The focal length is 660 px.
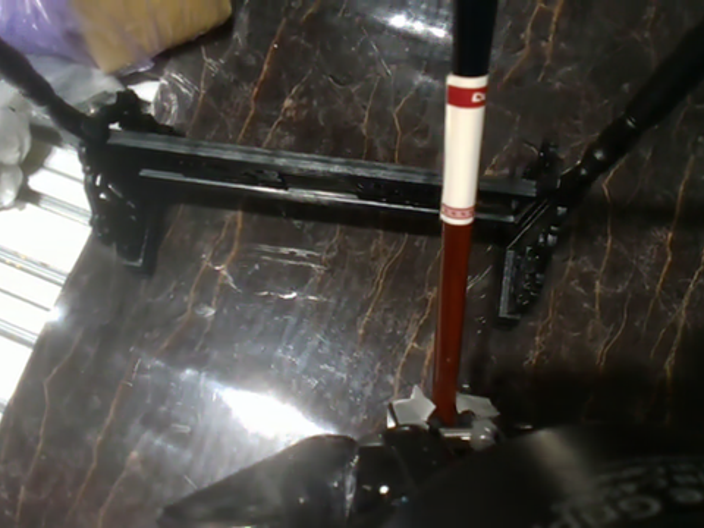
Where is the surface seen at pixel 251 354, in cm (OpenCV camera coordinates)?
(-6.6, 5.9, 43.2)

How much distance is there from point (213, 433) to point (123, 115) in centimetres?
20.3

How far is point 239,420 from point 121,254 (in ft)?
0.422

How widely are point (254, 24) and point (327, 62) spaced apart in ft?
0.204

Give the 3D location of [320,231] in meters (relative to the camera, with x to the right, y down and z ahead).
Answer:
(-0.021, -0.022, 0.448)

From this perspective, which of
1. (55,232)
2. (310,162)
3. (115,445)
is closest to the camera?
(310,162)

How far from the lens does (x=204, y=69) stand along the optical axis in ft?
1.561

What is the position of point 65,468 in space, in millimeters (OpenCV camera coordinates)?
(-183, 131, 418)

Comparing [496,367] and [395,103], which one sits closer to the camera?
[496,367]

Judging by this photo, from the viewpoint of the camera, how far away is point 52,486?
41.6 cm

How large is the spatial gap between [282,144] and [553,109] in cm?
18.8

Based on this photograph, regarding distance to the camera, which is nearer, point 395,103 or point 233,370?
point 233,370

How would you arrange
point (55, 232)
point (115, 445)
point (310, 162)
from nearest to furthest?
point (310, 162) < point (115, 445) < point (55, 232)

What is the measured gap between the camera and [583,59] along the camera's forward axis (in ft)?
1.546

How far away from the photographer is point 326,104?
46.8cm

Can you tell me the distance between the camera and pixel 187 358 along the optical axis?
432mm

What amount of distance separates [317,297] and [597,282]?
182mm

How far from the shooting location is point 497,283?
0.438 meters

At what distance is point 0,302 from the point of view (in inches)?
17.39

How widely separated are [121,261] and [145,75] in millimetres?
138

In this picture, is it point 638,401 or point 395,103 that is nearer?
point 638,401

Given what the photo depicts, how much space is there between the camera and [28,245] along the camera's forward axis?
17.71 inches

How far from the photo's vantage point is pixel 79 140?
1.077 feet
